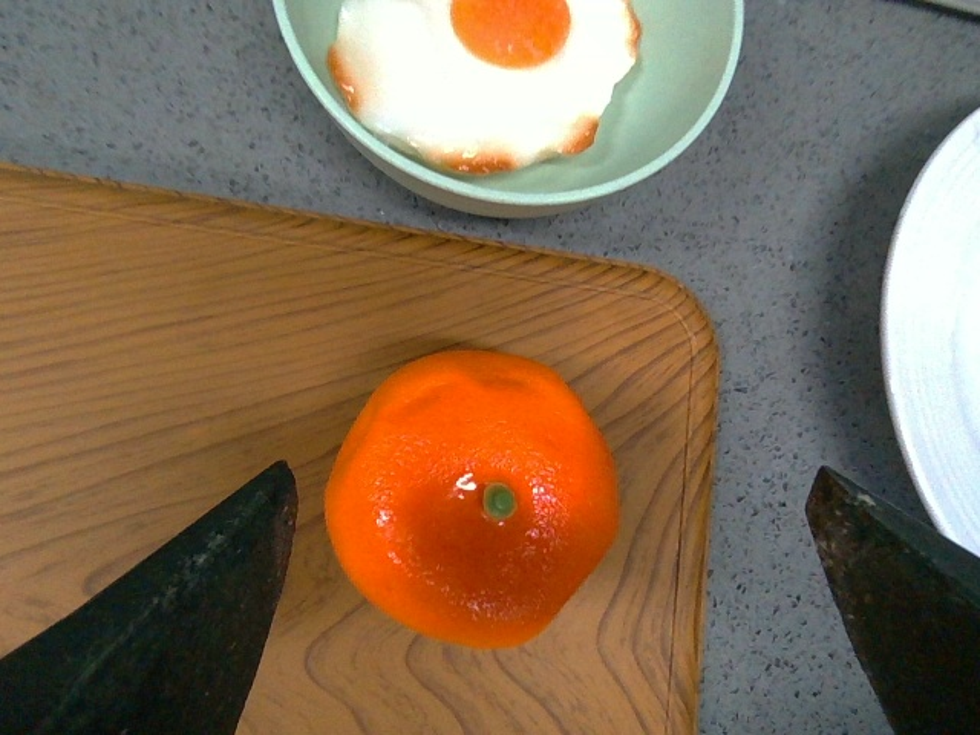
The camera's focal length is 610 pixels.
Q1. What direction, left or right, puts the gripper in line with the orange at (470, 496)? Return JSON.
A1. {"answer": "left"}

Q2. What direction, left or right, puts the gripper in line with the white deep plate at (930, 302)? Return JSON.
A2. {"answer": "right"}

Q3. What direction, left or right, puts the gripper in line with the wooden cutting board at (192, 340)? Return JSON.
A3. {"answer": "left"}

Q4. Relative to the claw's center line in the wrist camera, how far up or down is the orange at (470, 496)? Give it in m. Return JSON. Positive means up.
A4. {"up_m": -0.024}

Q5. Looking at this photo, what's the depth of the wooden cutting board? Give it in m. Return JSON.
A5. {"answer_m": 0.186}

